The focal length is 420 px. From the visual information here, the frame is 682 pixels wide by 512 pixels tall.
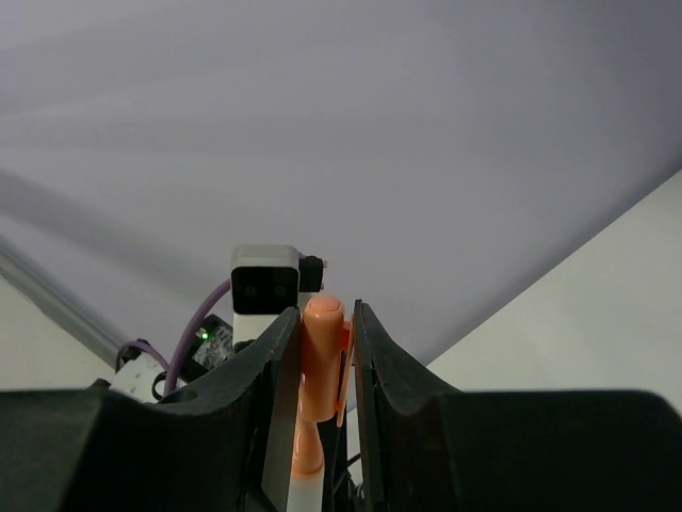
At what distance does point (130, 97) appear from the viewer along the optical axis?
0.598 meters

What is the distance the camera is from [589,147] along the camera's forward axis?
628 mm

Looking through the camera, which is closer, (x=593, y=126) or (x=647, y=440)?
(x=647, y=440)

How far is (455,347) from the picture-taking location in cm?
71.2

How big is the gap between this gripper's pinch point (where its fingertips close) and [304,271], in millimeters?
119

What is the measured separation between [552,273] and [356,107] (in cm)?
39.9

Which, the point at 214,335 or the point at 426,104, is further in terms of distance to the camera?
the point at 426,104

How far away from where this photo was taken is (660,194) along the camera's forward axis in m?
0.608

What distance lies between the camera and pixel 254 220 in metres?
0.656

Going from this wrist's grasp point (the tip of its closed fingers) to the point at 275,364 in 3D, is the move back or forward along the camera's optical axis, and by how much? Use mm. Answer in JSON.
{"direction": "back", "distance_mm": 56}

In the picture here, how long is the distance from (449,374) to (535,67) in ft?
1.559

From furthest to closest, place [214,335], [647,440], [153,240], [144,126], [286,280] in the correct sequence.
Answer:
1. [153,240]
2. [144,126]
3. [214,335]
4. [286,280]
5. [647,440]

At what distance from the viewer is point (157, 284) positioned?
0.695m

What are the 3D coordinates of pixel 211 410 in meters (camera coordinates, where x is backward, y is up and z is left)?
(-0.034, -0.012, 0.011)

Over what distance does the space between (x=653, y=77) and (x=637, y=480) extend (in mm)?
756

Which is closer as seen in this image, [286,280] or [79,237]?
[286,280]

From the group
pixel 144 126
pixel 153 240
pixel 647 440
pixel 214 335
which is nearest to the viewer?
pixel 647 440

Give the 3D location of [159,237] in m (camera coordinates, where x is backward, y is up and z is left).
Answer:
(-0.669, 0.035, 0.293)

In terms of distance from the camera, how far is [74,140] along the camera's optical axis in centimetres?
61.7

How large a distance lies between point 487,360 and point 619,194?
1.085 ft

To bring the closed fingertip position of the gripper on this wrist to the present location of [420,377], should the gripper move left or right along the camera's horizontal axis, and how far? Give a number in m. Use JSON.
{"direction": "right", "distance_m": 0.020}

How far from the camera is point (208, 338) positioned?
0.322m

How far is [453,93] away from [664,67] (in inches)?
11.65

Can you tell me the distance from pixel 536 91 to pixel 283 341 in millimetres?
639

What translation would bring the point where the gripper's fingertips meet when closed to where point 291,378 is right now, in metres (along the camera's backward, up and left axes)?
(0.065, -0.005, 0.005)

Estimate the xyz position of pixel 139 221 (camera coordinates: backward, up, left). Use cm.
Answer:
(-66.2, 6.0, 32.2)

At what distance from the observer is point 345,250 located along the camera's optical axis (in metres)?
0.692
